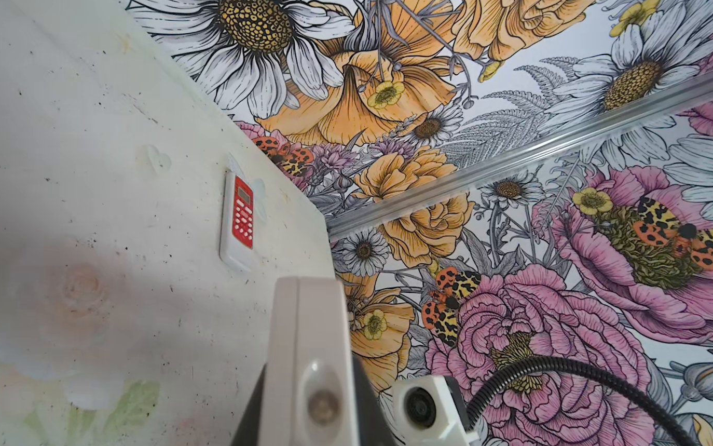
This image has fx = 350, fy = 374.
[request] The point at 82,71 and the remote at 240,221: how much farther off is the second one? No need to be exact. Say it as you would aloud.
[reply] One hundred sixty millimetres.
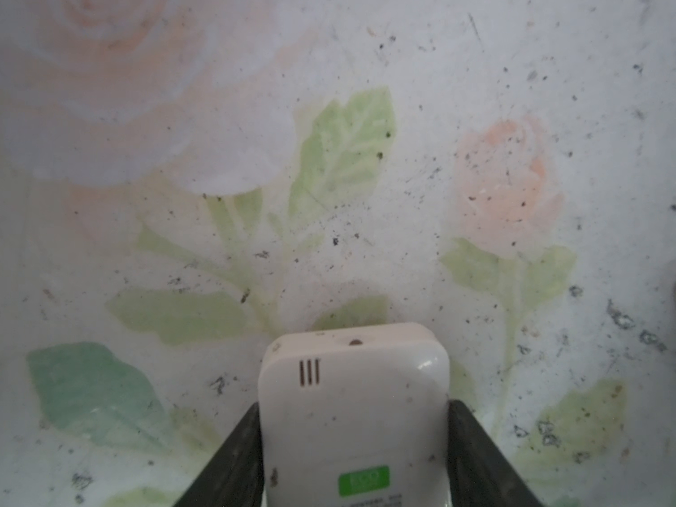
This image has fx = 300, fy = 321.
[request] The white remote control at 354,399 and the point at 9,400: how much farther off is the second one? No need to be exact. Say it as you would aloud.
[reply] Thirty millimetres.
